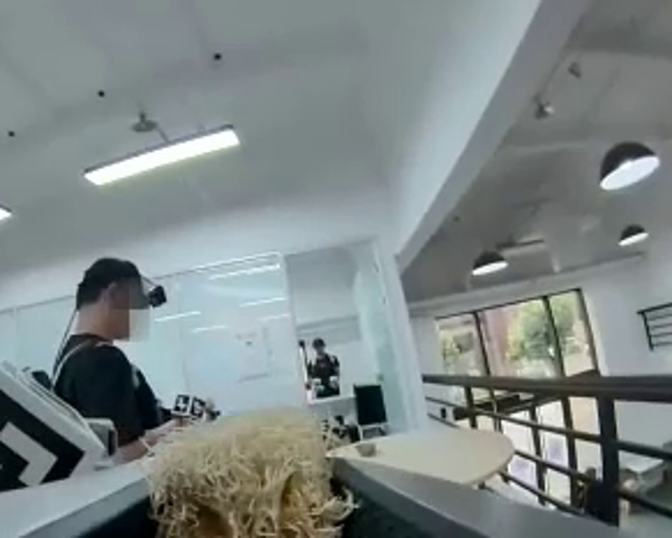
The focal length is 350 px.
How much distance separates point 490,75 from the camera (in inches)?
53.63

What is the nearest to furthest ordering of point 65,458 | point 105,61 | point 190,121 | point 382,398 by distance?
point 65,458 < point 105,61 < point 190,121 < point 382,398

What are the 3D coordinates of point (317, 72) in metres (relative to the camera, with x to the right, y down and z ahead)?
(-0.115, -1.743, 2.925)

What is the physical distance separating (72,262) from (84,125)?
1.587 m

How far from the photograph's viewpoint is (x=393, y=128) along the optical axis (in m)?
2.759

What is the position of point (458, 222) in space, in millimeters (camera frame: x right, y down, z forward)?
(2174, -821, 6218)

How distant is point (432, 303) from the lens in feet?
20.051

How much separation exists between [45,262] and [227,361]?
259.4 centimetres

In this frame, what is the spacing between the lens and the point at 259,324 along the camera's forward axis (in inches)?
128.72

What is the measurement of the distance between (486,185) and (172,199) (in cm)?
453.7

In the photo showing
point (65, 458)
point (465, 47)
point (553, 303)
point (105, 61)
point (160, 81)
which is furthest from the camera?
point (553, 303)

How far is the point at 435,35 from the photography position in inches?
66.13

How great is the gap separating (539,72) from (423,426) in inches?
109.63

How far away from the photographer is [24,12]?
61.55 inches

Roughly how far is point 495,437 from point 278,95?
10.192ft

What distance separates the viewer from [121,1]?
1847mm

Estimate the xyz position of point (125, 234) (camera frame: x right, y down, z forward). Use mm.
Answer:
(-2278, -413, 3387)

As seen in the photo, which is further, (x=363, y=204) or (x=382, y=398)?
(x=382, y=398)

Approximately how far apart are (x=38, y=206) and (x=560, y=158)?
7175 millimetres

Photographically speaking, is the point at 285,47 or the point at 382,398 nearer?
the point at 285,47

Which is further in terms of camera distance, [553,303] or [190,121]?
[553,303]

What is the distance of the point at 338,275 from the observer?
12.198ft

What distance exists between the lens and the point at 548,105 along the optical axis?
275.2 cm
